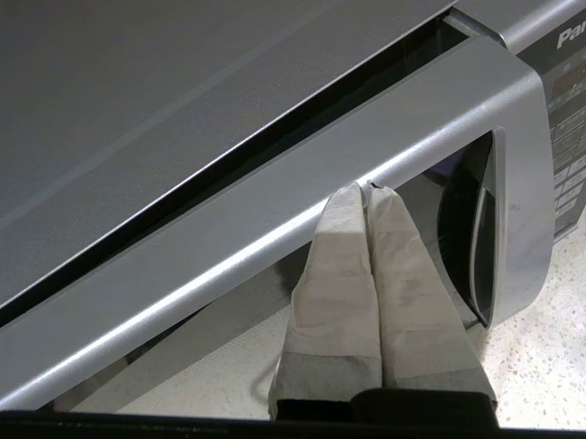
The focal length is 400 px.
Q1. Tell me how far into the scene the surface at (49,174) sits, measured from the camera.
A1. 17 cm

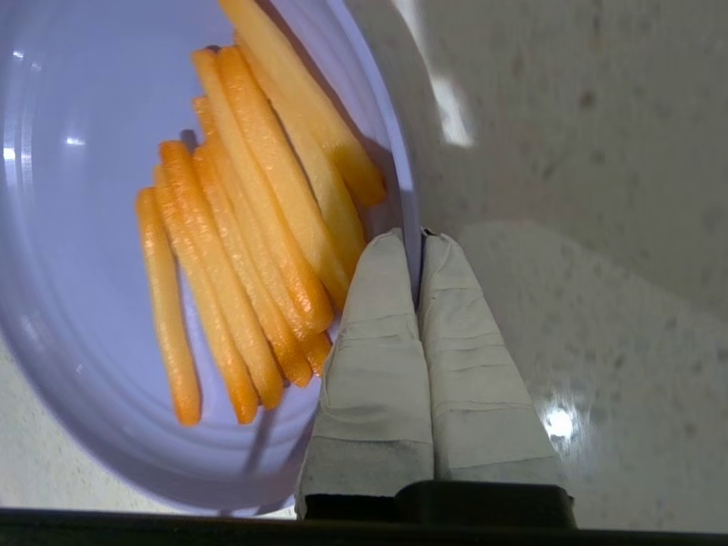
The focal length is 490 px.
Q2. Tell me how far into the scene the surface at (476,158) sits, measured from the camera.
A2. 14 cm

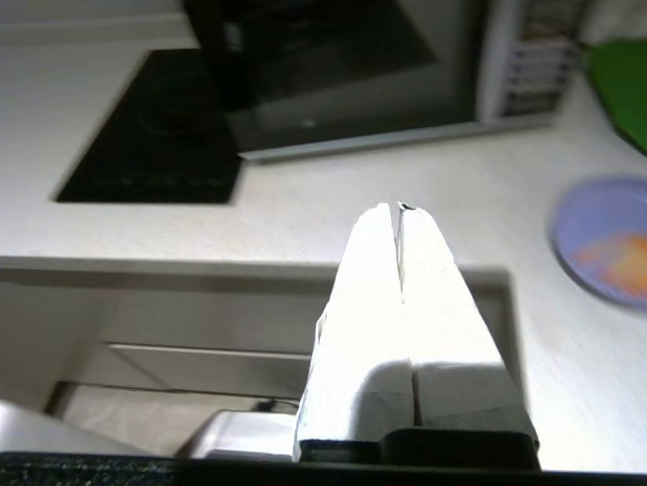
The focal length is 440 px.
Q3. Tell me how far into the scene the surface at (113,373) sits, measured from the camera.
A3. 125 cm

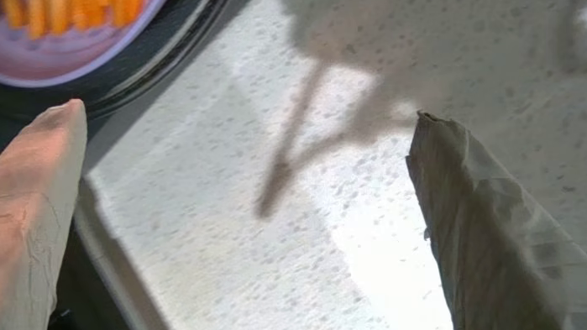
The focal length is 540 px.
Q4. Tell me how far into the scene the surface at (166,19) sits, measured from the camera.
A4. 22 cm

